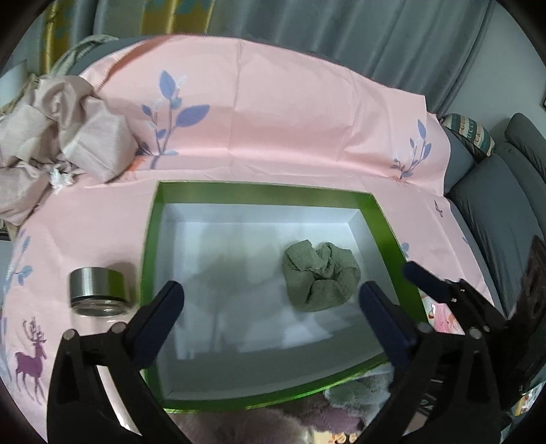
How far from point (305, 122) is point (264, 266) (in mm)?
273

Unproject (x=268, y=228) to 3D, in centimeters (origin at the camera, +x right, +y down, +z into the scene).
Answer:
(-0.7, 0.6, 26.5)

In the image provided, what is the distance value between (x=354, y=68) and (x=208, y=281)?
93.6cm

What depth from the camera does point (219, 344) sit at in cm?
17.1

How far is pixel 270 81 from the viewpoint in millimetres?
296

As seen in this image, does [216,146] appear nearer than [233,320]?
No

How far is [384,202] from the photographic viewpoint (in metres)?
0.380

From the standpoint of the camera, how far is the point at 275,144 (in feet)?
1.232

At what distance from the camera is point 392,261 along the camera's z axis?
0.225 meters

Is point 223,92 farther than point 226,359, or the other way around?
point 223,92

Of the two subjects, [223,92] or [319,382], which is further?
[223,92]

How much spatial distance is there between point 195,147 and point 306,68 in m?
0.254

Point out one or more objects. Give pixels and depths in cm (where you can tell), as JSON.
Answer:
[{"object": "pink printed sheet", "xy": [273, 120], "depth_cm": 33.5}, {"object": "metal lid", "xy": [99, 290], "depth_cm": 11.6}, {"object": "green box", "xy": [150, 246], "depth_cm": 15.0}, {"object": "crumpled beige cloth", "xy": [65, 130]}, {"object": "bunched olive-green towel", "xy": [321, 277], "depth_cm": 22.5}]

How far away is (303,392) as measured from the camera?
108 mm

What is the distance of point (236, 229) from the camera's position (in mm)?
251

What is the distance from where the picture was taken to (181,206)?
0.697 feet

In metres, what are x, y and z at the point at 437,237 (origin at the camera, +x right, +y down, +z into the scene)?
(0.383, 0.032, 0.378)

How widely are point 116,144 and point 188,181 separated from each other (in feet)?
0.499
